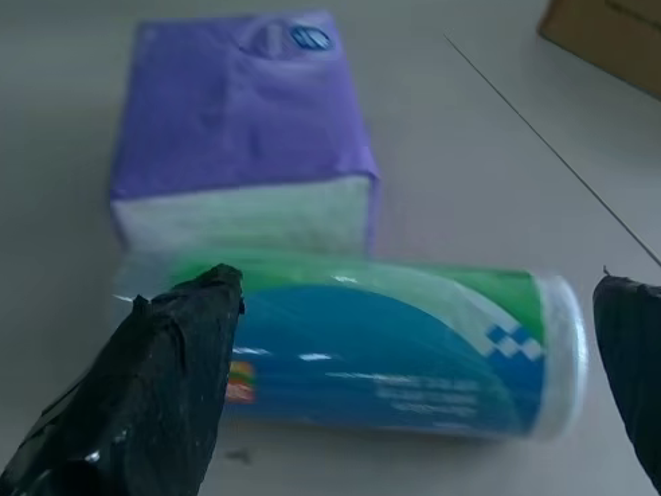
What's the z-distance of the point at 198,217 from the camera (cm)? 17.5 centimeters
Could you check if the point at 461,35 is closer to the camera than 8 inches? nope
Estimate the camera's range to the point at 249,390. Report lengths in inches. 6.3 inches
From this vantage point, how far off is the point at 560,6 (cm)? 35.7 centimeters
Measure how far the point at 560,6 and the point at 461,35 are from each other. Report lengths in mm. 70 millimeters
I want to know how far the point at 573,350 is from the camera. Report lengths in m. 0.154 meters
